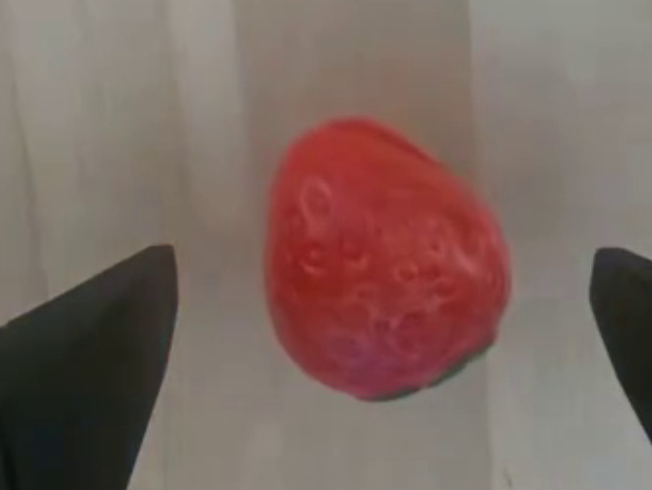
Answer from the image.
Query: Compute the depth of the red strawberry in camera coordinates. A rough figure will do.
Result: Roughly 10 cm
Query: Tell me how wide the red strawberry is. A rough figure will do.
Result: Roughly 4 cm
